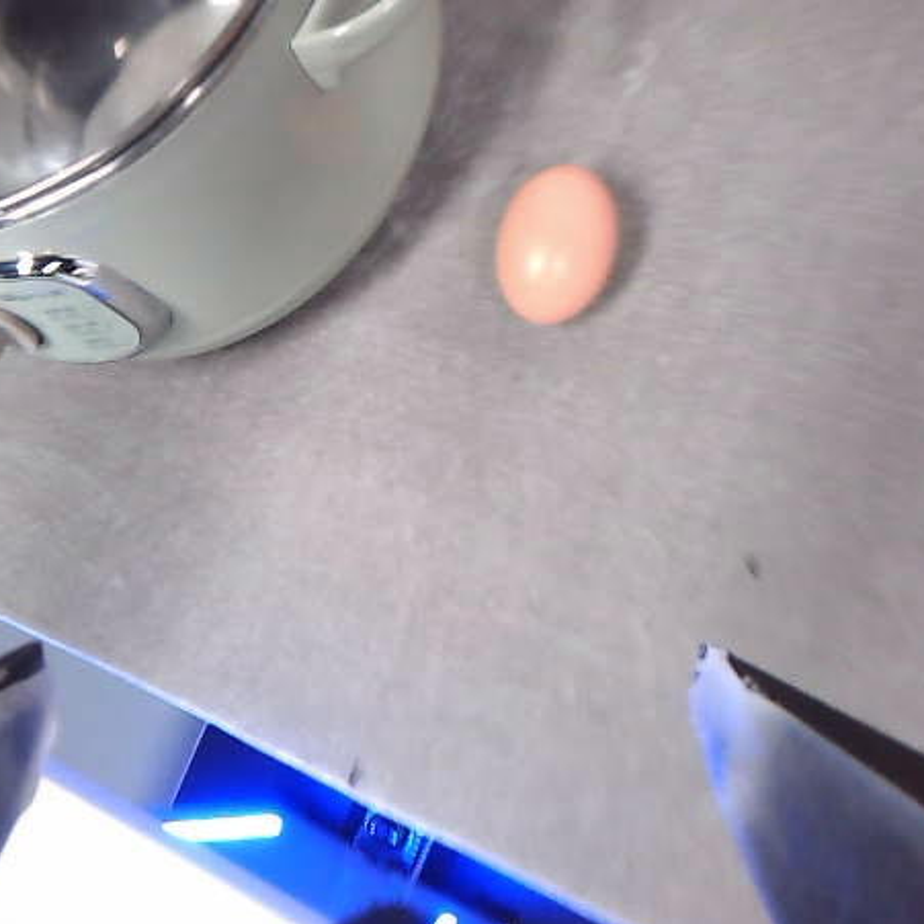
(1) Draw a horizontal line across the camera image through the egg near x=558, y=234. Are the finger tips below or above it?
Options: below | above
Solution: below
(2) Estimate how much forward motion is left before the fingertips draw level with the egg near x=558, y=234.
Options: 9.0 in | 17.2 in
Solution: 9.0 in
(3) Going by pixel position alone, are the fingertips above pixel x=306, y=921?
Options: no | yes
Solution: yes
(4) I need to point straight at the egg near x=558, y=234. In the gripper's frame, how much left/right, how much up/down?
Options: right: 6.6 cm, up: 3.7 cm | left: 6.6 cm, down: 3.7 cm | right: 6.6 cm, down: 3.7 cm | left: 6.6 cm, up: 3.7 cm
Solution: right: 6.6 cm, up: 3.7 cm
